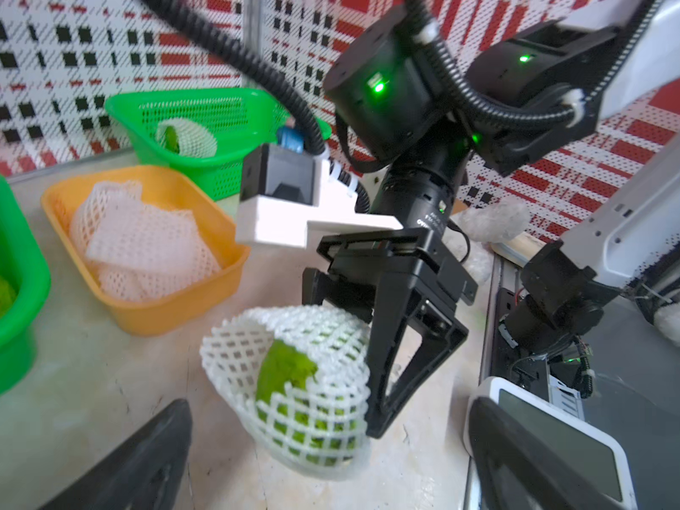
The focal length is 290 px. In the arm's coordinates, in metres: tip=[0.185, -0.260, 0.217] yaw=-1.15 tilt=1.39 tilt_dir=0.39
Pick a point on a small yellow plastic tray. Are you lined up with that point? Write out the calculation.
Small yellow plastic tray: pixel (171, 192)
Going straight down, the gripper lands at: (313, 461)
Gap right in the image: about -0.223 m
Gap up in the image: about 0.359 m
Image right, in the arm's axes = (cos(yaw), sin(yaw)) = (cos(-1.15), sin(-1.15)) = (0.408, -0.913)
Image up, in the arm's axes = (-sin(yaw), cos(yaw)) = (0.913, 0.408)
Move = gap right * image right + gap up * image up = -0.223 * (0.408, -0.913) + 0.359 * (0.913, 0.408) = (0.237, 0.350) m
Target = tip + move = (0.185, -0.260) + (0.237, 0.350) = (0.422, 0.090) m
Distance to move = sqrt(0.237^2 + 0.350^2) = 0.423 m
Lined up (within 0.02 m)? 0.423 >= 0.02, so no
